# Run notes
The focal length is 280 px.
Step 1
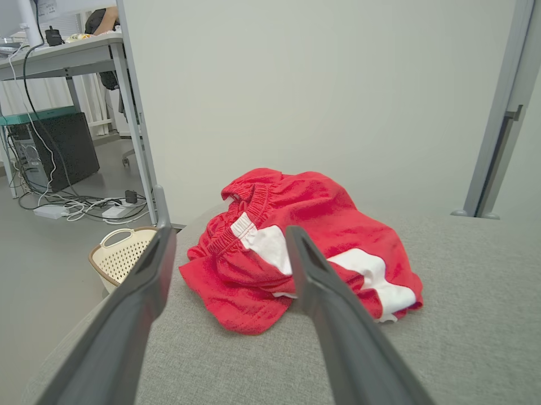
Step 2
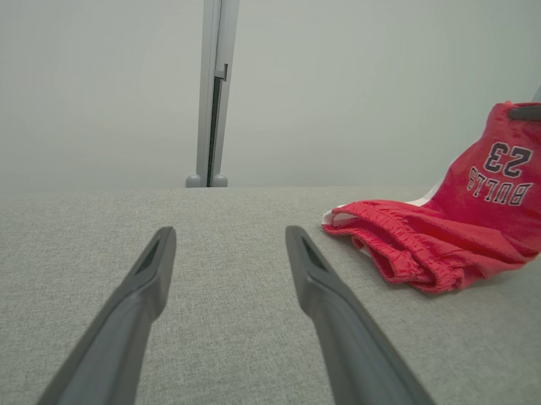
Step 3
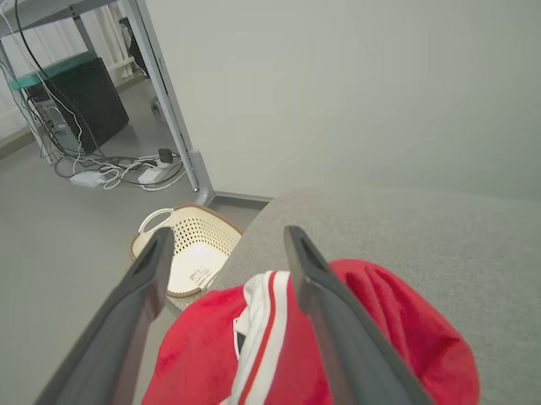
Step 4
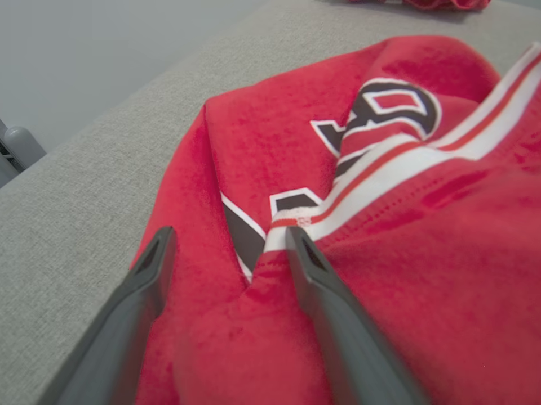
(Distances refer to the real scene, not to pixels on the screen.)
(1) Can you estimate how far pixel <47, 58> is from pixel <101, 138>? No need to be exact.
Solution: about 0.33 m
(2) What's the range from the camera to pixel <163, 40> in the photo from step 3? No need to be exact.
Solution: about 0.66 m
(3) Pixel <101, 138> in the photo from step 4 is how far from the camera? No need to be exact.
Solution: about 0.19 m
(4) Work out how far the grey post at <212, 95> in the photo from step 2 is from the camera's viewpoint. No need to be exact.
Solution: about 0.63 m
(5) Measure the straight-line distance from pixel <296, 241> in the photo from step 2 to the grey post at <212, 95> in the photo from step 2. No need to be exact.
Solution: about 0.61 m
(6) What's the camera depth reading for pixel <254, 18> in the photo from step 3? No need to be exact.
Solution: about 0.57 m
